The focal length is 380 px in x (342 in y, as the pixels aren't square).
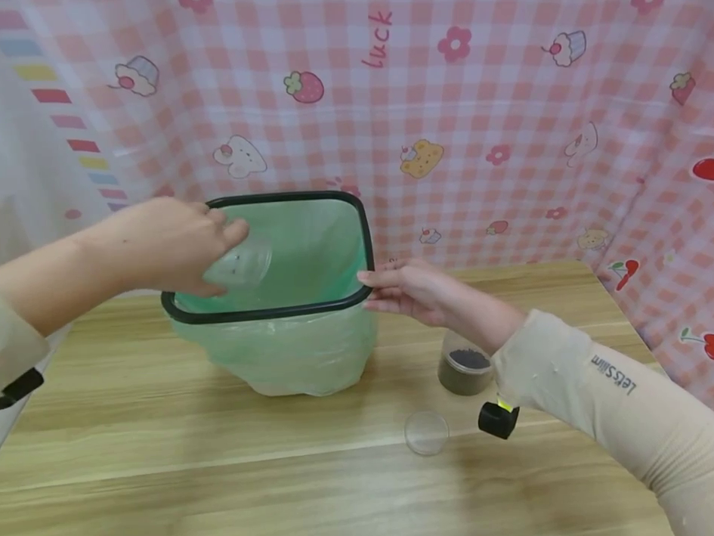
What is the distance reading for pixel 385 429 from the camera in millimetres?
544

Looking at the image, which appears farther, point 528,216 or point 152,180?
point 528,216

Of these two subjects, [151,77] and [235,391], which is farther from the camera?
[235,391]

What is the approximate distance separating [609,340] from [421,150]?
1.617 ft

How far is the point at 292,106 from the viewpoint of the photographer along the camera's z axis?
479 millimetres

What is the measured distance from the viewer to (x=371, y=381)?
1.979ft

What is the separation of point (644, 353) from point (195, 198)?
0.780 metres

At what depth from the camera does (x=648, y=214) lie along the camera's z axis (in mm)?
570

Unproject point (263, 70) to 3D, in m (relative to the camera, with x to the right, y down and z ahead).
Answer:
(-0.107, -0.255, 0.453)

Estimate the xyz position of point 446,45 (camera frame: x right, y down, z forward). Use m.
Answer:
(0.105, -0.289, 0.434)

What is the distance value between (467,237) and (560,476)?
0.436 metres

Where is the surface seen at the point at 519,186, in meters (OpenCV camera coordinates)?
(0.267, -0.148, 0.597)

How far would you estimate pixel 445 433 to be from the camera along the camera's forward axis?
53.1cm

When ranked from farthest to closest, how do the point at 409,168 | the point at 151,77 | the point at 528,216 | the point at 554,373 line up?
the point at 528,216 → the point at 409,168 → the point at 151,77 → the point at 554,373

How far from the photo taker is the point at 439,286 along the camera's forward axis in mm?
342

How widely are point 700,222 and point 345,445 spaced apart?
606 mm

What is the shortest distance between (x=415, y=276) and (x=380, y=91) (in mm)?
281

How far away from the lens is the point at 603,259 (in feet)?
2.268

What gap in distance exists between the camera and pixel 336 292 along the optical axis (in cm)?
54.7

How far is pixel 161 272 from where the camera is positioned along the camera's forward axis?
0.287 meters

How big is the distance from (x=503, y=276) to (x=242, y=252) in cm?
51.4

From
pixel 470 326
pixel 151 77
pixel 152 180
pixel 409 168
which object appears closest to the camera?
pixel 470 326

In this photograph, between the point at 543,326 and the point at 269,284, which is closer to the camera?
the point at 543,326
